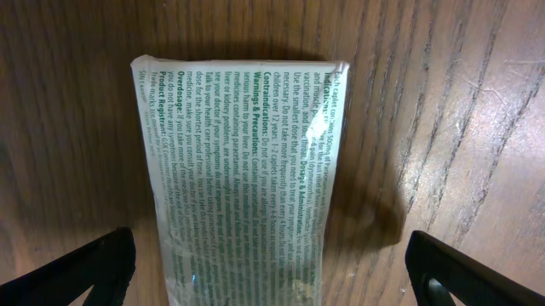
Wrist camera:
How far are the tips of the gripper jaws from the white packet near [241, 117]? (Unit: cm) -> About 5.5 cm straight-line.
